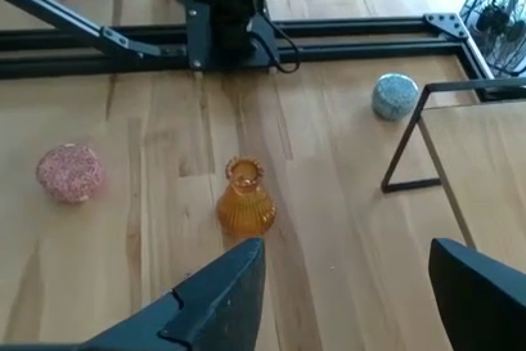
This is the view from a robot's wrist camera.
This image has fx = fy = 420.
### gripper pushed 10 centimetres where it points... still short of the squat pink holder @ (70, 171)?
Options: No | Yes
Yes

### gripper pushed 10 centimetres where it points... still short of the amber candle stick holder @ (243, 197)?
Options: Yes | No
Yes

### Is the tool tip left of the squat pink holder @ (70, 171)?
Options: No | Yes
No

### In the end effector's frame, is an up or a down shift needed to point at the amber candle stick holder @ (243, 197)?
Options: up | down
down

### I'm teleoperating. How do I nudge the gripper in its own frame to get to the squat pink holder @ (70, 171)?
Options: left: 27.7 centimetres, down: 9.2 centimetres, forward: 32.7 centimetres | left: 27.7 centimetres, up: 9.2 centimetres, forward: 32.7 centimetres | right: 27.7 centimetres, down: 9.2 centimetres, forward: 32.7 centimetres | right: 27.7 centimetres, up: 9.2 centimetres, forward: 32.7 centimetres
left: 27.7 centimetres, down: 9.2 centimetres, forward: 32.7 centimetres

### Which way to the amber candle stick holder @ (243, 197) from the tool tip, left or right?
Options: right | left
left

